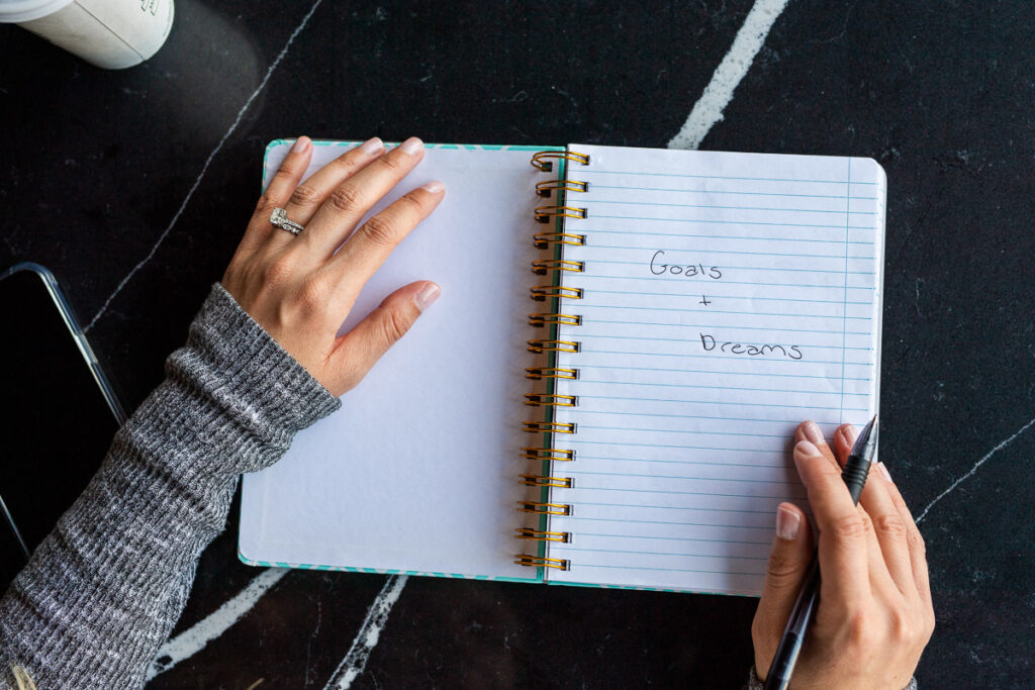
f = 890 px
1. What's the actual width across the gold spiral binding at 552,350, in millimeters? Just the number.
25
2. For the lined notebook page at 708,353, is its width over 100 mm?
yes
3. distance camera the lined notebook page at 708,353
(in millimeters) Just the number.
446
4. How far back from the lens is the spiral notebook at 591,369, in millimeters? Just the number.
447
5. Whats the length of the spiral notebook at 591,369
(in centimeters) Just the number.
36.0
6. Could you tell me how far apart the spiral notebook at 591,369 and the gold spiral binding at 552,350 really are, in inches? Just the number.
0.9
